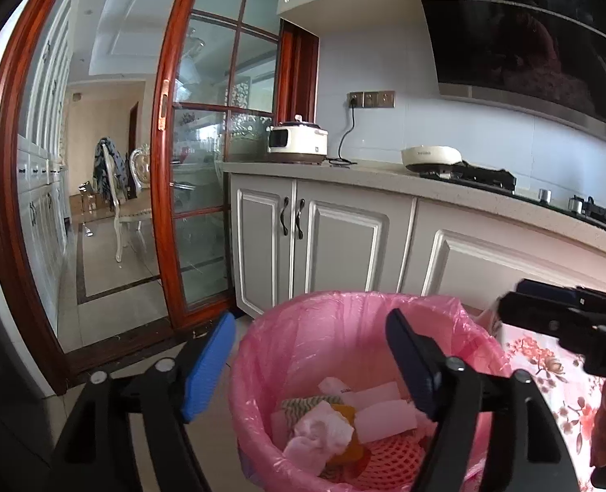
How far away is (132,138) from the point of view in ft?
12.530

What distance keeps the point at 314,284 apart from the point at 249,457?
2.376 feet

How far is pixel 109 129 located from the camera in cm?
346.0

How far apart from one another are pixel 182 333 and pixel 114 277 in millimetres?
1006

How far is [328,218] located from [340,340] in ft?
1.572

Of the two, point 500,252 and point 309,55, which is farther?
point 309,55

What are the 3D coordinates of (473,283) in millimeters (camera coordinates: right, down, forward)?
(392, 86, 488)

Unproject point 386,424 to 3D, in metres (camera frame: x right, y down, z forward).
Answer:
(0.074, 0.161, 0.179)

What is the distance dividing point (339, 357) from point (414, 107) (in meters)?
1.118

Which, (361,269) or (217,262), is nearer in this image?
(361,269)

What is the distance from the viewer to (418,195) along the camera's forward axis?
1.752 feet

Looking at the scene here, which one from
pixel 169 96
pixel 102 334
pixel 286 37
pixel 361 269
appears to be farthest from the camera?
pixel 286 37

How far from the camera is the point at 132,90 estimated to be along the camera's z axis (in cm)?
335.5

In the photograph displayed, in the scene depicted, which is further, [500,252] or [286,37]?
[286,37]

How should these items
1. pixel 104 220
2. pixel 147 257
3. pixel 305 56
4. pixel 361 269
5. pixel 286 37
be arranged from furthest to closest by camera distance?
pixel 104 220
pixel 147 257
pixel 305 56
pixel 286 37
pixel 361 269

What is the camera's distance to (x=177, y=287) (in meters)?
1.086

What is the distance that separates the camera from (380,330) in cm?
28.9

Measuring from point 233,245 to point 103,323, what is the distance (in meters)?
0.960

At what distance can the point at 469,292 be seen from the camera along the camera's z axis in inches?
19.63

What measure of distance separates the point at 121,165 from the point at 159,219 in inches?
59.60

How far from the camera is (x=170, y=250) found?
1.015 m

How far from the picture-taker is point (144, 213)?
1892 mm

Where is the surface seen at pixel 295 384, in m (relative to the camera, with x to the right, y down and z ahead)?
(-0.010, 0.165, 0.272)
